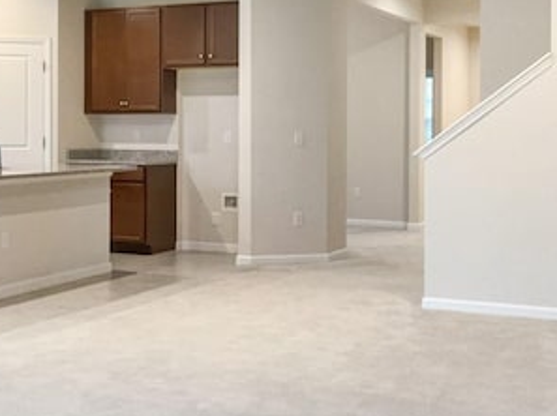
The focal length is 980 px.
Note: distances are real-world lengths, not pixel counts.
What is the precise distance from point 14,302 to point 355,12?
6.10 m

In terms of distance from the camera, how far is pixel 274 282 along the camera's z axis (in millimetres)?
7671

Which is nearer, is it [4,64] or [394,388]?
[394,388]

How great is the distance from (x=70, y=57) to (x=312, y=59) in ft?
8.13

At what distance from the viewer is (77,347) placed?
17.0 ft

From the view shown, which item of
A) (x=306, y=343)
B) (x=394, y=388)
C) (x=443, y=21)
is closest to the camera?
(x=394, y=388)

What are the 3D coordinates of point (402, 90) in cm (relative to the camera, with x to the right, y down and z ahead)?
(147, -140, 1187)

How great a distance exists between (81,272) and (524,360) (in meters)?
3.59

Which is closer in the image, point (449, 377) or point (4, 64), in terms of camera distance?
point (449, 377)

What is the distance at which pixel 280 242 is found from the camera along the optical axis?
344 inches

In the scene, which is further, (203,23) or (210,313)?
(203,23)

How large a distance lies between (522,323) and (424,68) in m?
6.13

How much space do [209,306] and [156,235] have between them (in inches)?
114

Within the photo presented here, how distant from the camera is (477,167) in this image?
257 inches

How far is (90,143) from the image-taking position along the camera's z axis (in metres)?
9.82

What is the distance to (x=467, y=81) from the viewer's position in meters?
13.2

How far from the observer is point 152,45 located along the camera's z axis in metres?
9.40

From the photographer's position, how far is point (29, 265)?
22.6ft

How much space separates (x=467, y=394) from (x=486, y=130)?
2426 mm

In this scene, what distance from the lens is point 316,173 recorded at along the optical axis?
8758 millimetres

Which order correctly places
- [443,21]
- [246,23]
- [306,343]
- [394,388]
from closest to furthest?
1. [394,388]
2. [306,343]
3. [246,23]
4. [443,21]

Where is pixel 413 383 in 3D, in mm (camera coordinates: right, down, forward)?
(617, 807, 4678)

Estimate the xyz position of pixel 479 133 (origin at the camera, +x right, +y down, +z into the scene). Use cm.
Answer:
(129, -48, 650)
